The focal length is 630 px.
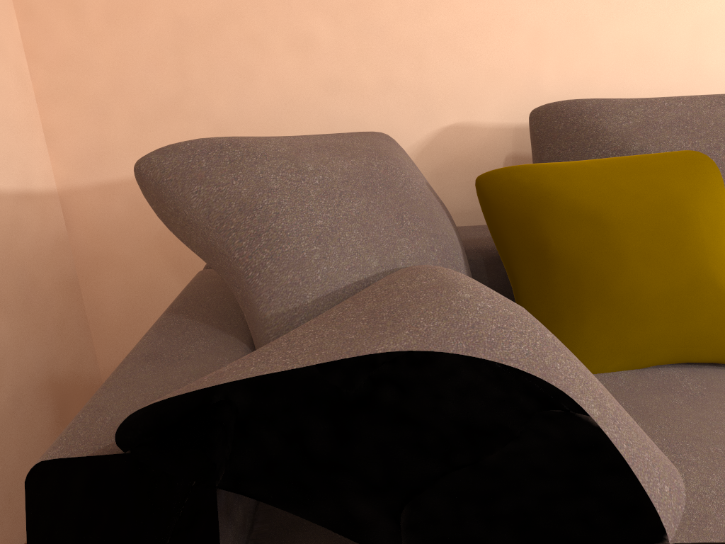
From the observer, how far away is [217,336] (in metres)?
1.21

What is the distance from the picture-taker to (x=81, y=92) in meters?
1.95

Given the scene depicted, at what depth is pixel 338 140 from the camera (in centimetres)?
147

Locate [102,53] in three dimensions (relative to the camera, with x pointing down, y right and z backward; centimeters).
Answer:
(-66, -79, -191)

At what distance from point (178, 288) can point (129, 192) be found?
14.1 inches

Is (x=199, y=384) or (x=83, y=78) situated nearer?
(x=199, y=384)

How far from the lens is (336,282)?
1154 millimetres

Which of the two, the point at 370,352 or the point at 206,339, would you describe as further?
the point at 206,339

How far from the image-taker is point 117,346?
7.37 feet

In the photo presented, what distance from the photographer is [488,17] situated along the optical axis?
1830 mm

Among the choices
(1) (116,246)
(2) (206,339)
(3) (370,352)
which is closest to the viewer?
(3) (370,352)

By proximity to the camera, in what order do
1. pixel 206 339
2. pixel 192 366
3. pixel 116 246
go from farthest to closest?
pixel 116 246 → pixel 206 339 → pixel 192 366

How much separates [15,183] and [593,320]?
64.1 inches

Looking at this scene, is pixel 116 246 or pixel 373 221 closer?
pixel 373 221

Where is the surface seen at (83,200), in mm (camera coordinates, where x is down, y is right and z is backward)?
(-237, -920, -2067)

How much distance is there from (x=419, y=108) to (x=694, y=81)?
32.1 inches

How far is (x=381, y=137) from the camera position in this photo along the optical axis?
1.65m

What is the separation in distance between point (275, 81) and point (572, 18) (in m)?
0.89

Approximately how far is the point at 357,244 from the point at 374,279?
0.07 meters

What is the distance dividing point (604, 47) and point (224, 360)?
57.3 inches

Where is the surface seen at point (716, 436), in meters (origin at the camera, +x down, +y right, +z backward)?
(0.29, 0.62, -1.10)

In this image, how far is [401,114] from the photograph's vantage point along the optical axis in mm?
1932

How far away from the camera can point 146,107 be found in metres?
1.96
